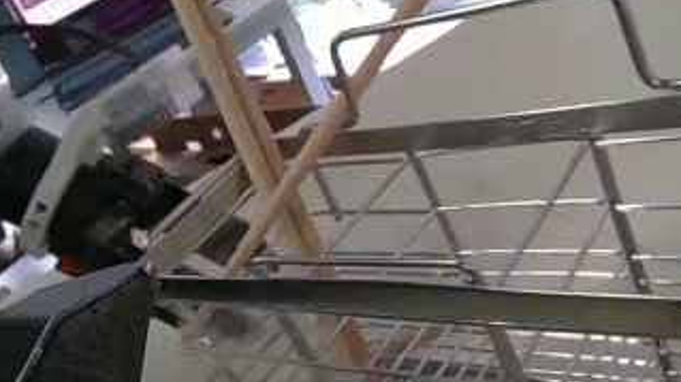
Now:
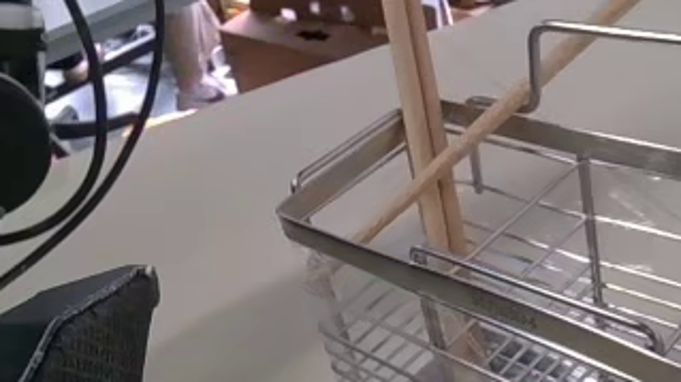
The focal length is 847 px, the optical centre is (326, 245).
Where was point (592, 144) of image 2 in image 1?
[413, 136]
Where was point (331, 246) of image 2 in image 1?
[183, 287]
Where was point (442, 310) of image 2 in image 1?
[302, 318]
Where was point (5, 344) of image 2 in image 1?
on the gripper
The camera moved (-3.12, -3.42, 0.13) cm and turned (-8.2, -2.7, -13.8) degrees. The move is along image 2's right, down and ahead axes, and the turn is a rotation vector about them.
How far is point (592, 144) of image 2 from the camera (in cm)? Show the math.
Same point in image 1: (413, 136)
Lens distortion: small
With the camera's turn undone = (413, 136) rotated by (8.2, 2.7, 13.8) degrees = (495, 40)
Parallax in y = 40 − 144 = -104 px
Pixels from centre = 40 − 245 = -205 px
Depth = (focal length × move down − pixels from centre × move ahead) ÷ parallax = (847 × (-3.42) − (-205) × 0.13) ÷ (-104) = (-2896.74 − (-26.65)) ÷ (-104) = -2870.09 ÷ (-104) = 27.6 cm
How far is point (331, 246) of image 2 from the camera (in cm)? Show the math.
Same point in image 1: (183, 287)
Lens distortion: small
With the camera's turn undone = (183, 287) rotated by (8.2, 2.7, 13.8) degrees = (231, 136)
Parallax in y = 136 − 246 = -110 px
Pixels from centre = 136 − 245 = -109 px
Depth = (focal length × move down − pixels from centre × move ahead) ÷ parallax = (847 × (-3.42) − (-109) × 0.13) ÷ (-110) = (-2896.74 − (-14.17)) ÷ (-110) = -2882.57 ÷ (-110) = 26.2 cm
